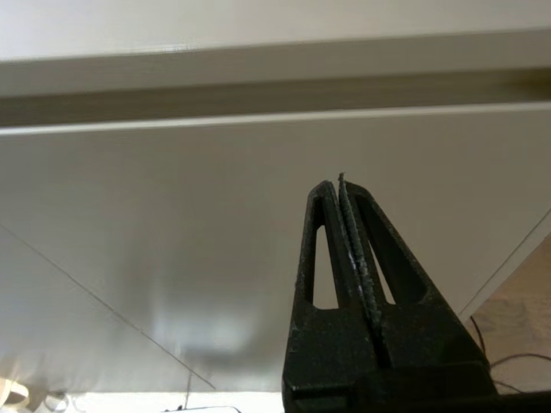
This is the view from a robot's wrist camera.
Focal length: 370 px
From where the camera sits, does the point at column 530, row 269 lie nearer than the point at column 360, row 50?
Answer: Nope
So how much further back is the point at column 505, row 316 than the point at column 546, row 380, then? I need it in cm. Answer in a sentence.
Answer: The gap is 15.4 centimetres.
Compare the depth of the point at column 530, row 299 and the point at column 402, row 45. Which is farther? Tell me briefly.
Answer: Farther: the point at column 530, row 299
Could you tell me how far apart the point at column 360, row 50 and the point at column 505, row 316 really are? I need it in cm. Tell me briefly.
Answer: 113.2 centimetres
